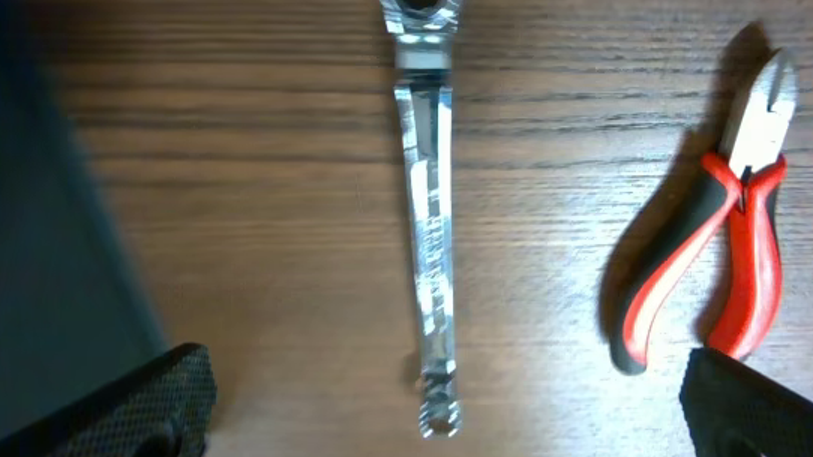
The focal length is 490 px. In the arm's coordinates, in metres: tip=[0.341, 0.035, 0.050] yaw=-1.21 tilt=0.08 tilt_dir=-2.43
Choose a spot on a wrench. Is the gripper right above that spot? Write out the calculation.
Wrench: pixel (423, 29)
Going straight down, the gripper lands at: (442, 224)
Gap right in the picture ≈ -0.005 m
Gap up in the picture ≈ 0.055 m
Picture right, in the arm's axes = (cos(yaw), sin(yaw)) = (cos(-1.21), sin(-1.21)) = (0.353, -0.936)
Picture up, in the arm's axes = (-sin(yaw), cos(yaw)) = (0.936, 0.353)
Move = gap right · picture right + gap up · picture up = -0.005 · (0.353, -0.936) + 0.055 · (0.936, 0.353) = (0.050, 0.024) m
Target = tip + move = (0.341, 0.035) + (0.050, 0.024) = (0.391, 0.059) m
Distance to move = √(0.050² + 0.024²) = 0.055 m
Lined up (within 0.02 m)? 0.055 ≥ 0.02, so no
